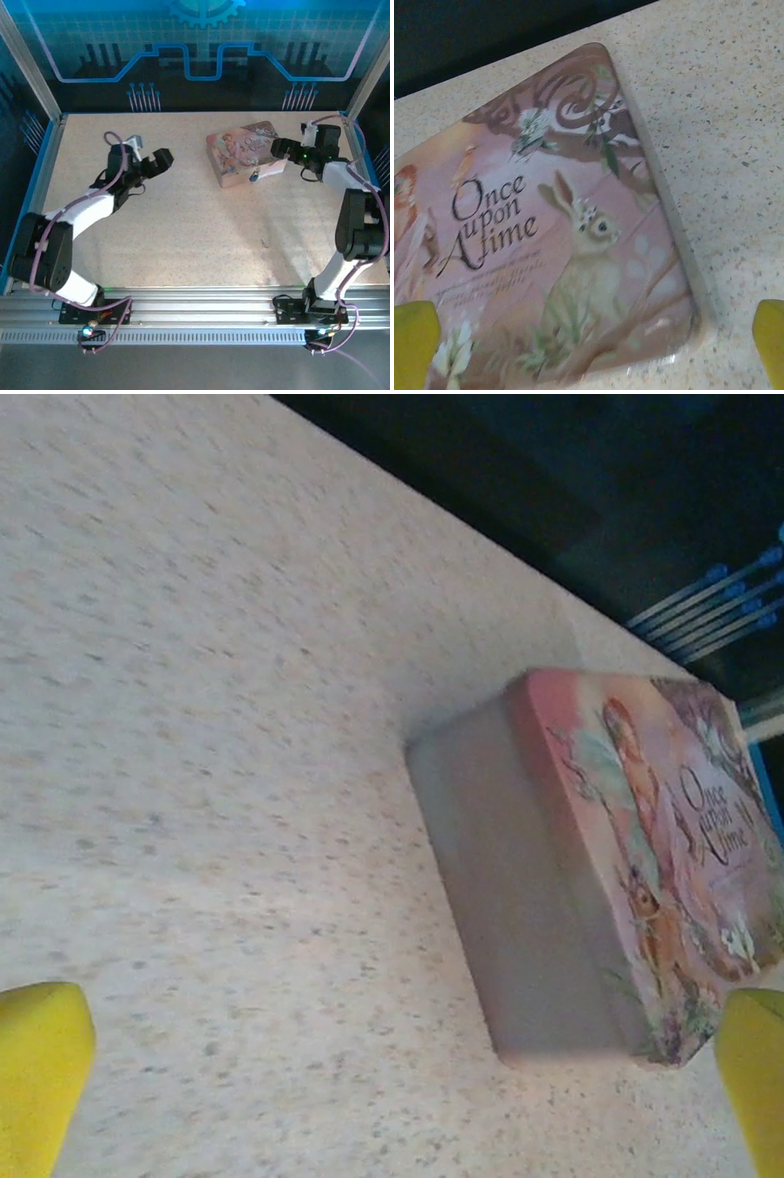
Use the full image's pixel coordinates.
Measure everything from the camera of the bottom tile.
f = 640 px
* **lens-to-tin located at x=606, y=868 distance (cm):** 26.6
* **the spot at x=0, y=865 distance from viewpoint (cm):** 19.7
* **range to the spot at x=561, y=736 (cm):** 27.9
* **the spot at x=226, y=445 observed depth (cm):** 32.7
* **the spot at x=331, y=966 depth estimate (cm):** 26.4
